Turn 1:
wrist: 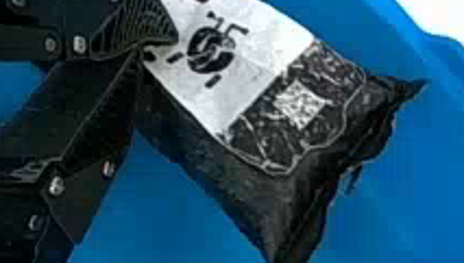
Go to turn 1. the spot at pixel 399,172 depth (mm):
203
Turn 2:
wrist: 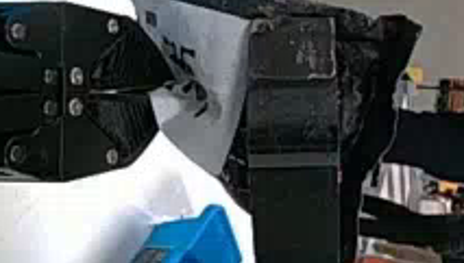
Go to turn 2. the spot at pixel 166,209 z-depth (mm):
596
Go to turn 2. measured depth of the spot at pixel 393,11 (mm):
2340
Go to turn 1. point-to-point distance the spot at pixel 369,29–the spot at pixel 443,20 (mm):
144
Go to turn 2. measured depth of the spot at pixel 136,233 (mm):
550
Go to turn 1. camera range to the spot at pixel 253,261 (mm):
200
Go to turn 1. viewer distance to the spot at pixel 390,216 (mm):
216
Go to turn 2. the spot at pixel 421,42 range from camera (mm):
2377
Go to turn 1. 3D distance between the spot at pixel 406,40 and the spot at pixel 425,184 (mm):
65
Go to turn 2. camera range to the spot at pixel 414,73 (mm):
2500
